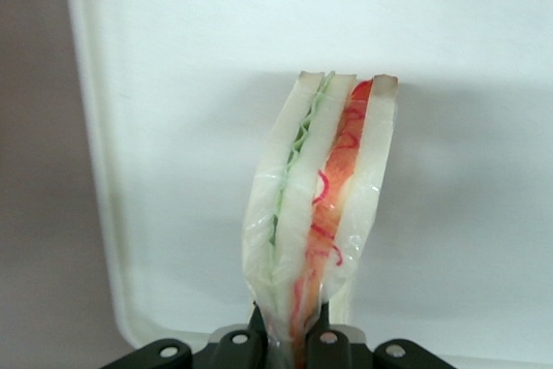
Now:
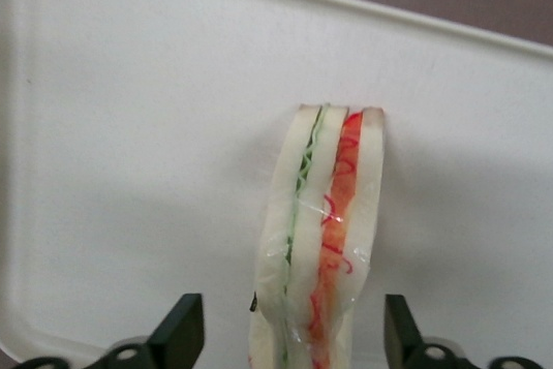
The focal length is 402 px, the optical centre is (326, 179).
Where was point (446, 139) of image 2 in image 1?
out of view
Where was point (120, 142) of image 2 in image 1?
[227, 144]
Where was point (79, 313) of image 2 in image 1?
[204, 309]
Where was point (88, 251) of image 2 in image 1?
[207, 252]
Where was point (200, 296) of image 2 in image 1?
on the gripper
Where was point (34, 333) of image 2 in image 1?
[166, 332]
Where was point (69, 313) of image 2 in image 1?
[196, 310]
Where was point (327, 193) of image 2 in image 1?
moved
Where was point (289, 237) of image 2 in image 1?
moved
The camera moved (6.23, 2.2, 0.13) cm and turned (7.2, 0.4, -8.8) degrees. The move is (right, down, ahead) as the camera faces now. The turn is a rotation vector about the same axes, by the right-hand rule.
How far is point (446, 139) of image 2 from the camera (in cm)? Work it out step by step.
In image 1: out of view, so can't triangulate
Depth ≈ 21.9 cm
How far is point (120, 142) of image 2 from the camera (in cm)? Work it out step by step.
In image 1: (227, 144)
Lens distortion: small
Without the rotation = (227, 144) rotated by (-7.2, -0.4, 8.8) degrees = (227, 180)
Shift in x = 227 - 120 = 107 px
Pixels from centre = 227 - 326 = -99 px
Depth = (focal length · move right - pixels from centre · move ahead) / shift = (402 · 6.23 - (-99) · 0.13) / 107 = (2504.46 - (-12.87)) / 107 = 2517.33 / 107 = 23.5 cm
